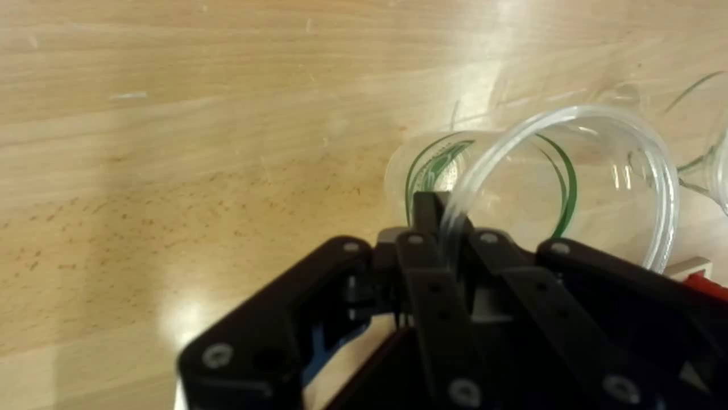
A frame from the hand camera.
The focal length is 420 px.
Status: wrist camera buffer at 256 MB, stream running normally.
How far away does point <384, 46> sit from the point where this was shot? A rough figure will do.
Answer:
Seen from the camera, point <384, 46> lies at a depth of 260mm.
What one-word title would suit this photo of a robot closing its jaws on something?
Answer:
Grasp
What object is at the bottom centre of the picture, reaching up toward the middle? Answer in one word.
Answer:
Gripper
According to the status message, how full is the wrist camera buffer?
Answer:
256 MB
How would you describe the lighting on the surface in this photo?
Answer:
The light is warm, with bright glare spots reflecting off the surface.
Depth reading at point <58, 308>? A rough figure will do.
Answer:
Point <58, 308> lies at roughly 250mm from the camera.
